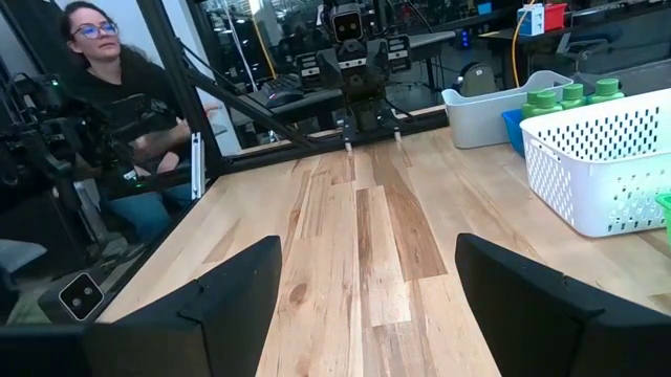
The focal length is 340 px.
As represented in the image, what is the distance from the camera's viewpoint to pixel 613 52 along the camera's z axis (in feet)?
10.170

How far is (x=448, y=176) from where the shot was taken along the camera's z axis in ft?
1.648

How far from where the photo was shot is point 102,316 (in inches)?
15.37

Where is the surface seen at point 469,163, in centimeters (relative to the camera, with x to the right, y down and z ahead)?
(19.8, -3.8, 52.5)

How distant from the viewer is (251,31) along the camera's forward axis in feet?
8.222

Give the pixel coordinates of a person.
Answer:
[115, 94]

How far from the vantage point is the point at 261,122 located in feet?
2.361

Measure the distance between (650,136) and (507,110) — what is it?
18.2 centimetres

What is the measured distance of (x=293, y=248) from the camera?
0.426m

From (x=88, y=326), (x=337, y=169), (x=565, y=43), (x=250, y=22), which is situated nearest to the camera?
(x=88, y=326)

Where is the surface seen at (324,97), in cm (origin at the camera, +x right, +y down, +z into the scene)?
(-5.6, -31.0, 116.6)

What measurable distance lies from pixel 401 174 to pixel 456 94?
8.84 inches

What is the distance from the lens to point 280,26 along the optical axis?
2.518 metres

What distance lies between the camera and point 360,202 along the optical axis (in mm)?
494

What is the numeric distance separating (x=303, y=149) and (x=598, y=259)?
563mm

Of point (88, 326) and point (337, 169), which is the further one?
point (337, 169)

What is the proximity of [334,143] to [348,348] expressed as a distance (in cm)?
50.0

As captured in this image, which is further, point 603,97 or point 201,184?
point 201,184
